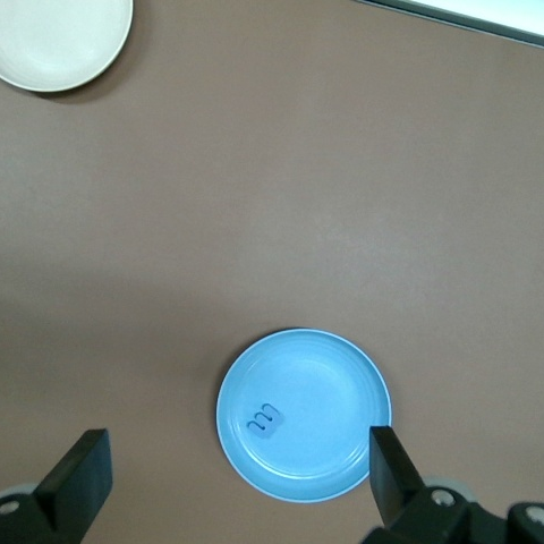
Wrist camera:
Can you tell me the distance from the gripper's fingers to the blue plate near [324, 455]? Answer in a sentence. The separation between the fingertips and the blue plate near [324, 455] measures 15.0 in.
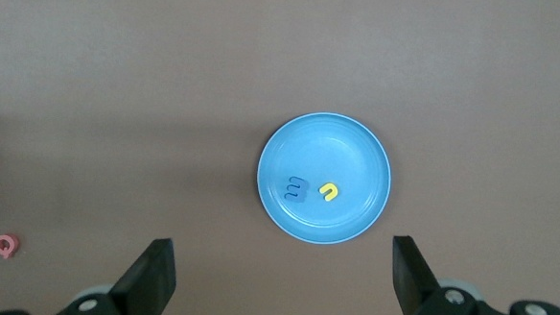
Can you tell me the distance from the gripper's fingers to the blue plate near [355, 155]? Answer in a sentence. The separation between the fingertips and the blue plate near [355, 155] measures 15.9 in.
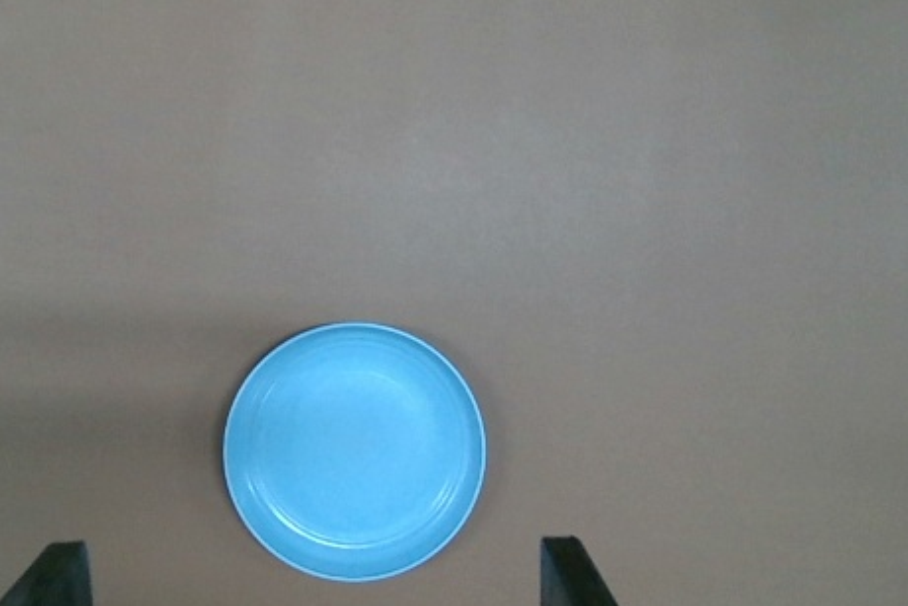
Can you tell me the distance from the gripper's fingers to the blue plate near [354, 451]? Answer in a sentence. The separation between the fingertips and the blue plate near [354, 451] measures 17.0 in.
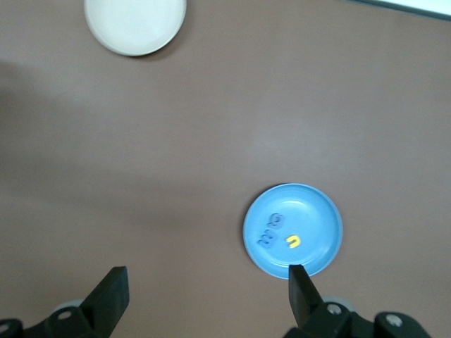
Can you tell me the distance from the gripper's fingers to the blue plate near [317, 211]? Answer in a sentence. The separation between the fingertips and the blue plate near [317, 211] measures 17.5 in.
